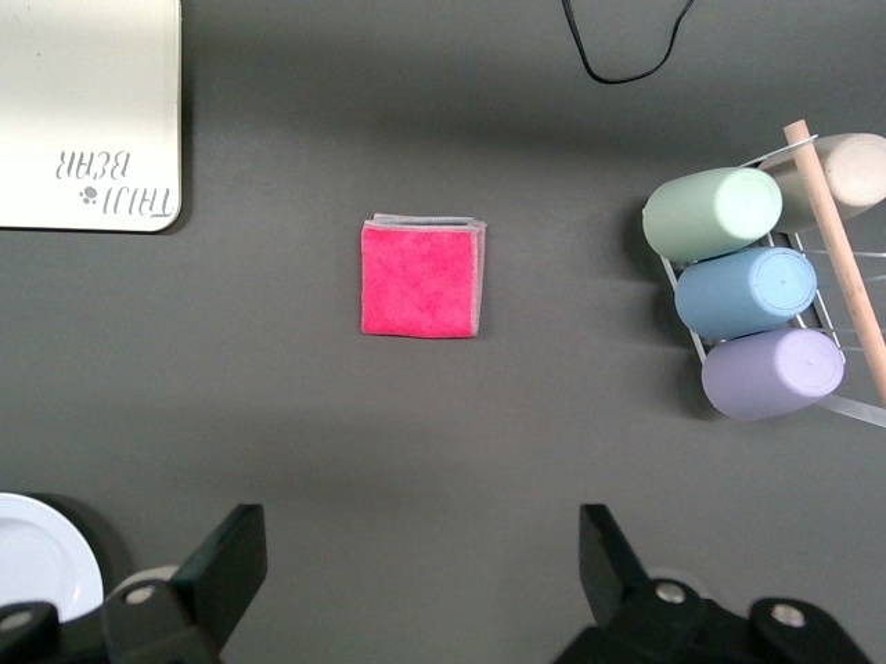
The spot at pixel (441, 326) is 1.6 cm above the table.
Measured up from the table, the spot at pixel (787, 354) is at 15.0 cm.
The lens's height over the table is 56.5 cm.
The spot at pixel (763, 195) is 15.7 cm above the table.
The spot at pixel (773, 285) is 15.1 cm above the table.
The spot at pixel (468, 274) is 1.6 cm above the table.
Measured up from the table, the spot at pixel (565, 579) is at 0.0 cm.
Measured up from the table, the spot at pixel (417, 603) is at 0.0 cm.
